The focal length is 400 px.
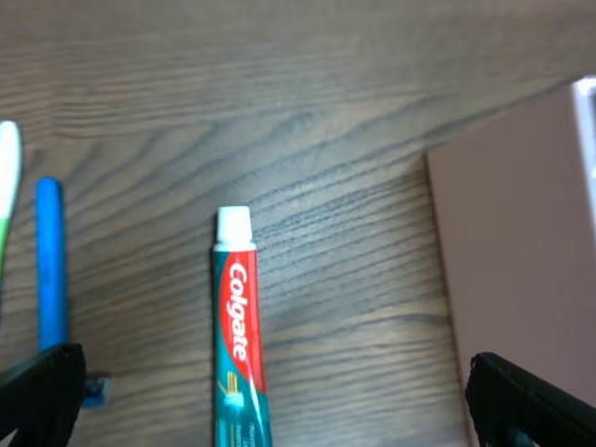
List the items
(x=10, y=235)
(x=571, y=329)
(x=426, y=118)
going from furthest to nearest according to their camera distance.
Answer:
1. (x=426, y=118)
2. (x=10, y=235)
3. (x=571, y=329)

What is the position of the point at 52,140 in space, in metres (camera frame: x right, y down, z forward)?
(-0.129, -0.043, 0.203)

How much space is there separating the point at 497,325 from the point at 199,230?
0.16 meters

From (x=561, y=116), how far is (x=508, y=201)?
4.3 cm

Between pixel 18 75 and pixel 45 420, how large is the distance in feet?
0.64

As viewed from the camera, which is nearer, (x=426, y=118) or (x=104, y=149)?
(x=104, y=149)

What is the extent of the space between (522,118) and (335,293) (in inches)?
4.84

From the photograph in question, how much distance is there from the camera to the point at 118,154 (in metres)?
0.21

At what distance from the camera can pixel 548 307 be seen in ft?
0.55

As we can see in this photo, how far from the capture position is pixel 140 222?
8.22 inches

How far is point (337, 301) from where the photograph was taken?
227mm

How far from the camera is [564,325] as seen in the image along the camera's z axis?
15.9cm

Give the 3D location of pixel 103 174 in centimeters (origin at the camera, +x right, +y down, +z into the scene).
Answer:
(-10.3, -2.6, 20.7)

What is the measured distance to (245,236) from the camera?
0.656ft

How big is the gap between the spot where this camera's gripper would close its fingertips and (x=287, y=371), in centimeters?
13.2

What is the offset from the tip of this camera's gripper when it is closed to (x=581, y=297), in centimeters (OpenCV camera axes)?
(10.9, -0.7, 5.6)

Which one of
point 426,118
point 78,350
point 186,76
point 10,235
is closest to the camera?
point 78,350

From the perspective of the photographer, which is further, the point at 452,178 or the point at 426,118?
the point at 426,118

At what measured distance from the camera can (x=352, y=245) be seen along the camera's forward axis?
232 mm

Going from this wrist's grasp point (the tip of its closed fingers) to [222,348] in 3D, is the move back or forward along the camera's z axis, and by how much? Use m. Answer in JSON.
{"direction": "forward", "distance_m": 0.101}

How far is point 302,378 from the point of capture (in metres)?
0.22

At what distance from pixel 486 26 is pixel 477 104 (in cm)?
5.3

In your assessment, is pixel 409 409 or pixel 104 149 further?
pixel 409 409

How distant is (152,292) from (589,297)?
7.45 inches

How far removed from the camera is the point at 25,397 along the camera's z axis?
0.07 m

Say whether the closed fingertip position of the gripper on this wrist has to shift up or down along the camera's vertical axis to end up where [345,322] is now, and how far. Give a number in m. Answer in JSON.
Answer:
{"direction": "down", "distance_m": 0.021}

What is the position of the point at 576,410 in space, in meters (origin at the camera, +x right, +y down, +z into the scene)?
(0.045, 0.030, 0.068)
